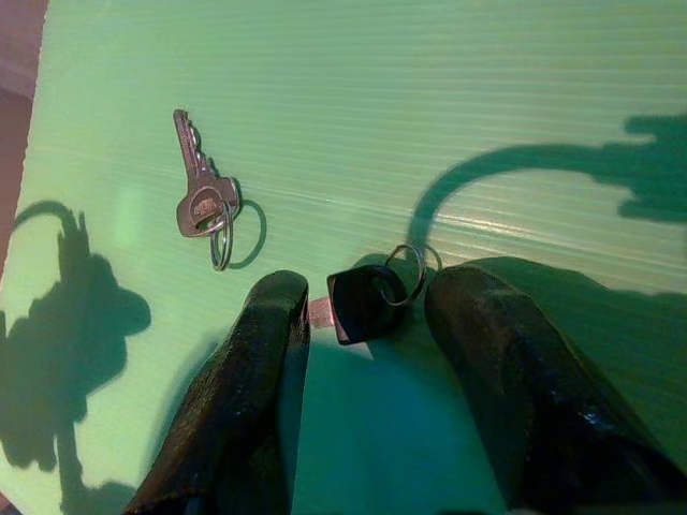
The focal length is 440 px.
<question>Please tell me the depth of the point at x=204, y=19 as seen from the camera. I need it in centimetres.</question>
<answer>Roughly 16.0 cm.</answer>
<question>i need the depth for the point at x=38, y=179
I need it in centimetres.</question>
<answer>Roughly 22.2 cm.</answer>
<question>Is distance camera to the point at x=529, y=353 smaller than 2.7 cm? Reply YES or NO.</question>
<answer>NO.</answer>
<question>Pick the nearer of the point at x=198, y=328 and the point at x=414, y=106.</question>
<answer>The point at x=414, y=106.</answer>
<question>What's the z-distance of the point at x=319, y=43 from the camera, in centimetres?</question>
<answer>Roughly 13.4 cm.</answer>
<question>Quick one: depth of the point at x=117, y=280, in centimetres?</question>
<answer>Roughly 18.1 cm.</answer>
